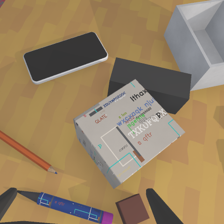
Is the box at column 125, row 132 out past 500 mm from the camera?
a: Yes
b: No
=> b
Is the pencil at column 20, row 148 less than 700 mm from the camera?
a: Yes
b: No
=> a
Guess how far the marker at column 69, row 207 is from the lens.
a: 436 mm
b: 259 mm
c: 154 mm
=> b
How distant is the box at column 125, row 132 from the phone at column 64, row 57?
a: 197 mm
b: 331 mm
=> a
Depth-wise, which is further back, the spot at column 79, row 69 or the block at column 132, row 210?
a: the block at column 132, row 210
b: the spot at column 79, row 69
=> b
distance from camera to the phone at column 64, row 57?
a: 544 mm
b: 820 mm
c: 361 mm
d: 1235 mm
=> c
